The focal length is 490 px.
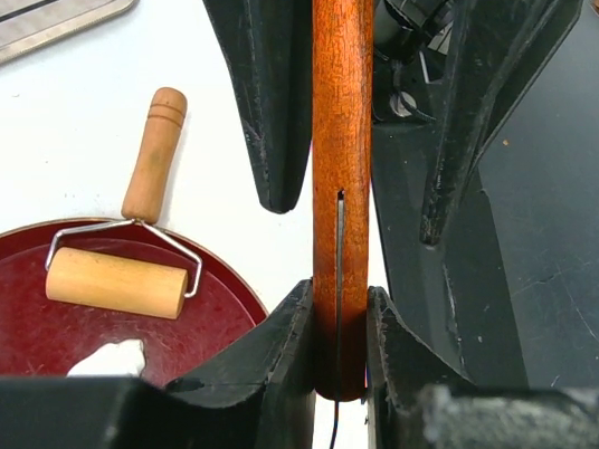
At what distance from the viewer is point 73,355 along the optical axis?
0.394 metres

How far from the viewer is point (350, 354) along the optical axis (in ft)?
0.397

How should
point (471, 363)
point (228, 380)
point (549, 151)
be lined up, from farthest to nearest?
point (549, 151), point (471, 363), point (228, 380)

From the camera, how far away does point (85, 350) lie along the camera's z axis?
0.396 m

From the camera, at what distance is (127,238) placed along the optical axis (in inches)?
16.45

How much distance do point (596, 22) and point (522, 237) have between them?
0.364m

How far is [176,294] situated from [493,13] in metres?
0.339

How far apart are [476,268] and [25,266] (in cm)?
40.8

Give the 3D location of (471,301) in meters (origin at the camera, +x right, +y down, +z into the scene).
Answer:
(0.176, 0.078, 0.475)

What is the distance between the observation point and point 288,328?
0.340 ft

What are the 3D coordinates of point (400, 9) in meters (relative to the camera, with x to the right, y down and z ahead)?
(0.091, -0.193, 0.430)

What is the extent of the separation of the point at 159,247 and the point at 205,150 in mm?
105

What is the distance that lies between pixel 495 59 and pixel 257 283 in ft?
1.213

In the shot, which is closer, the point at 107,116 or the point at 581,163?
the point at 107,116

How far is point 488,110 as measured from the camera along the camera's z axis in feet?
0.316

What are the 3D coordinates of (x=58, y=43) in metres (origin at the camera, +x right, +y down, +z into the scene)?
(-0.216, -0.164, 0.470)

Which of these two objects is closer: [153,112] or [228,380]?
[228,380]

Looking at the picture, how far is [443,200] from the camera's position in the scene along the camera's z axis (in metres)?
0.109

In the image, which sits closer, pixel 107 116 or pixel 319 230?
pixel 319 230

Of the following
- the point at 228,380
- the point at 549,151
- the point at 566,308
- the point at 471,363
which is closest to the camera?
the point at 228,380

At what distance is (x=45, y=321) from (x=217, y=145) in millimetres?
206

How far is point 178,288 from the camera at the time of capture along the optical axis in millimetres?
385

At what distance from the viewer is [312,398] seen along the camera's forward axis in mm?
113
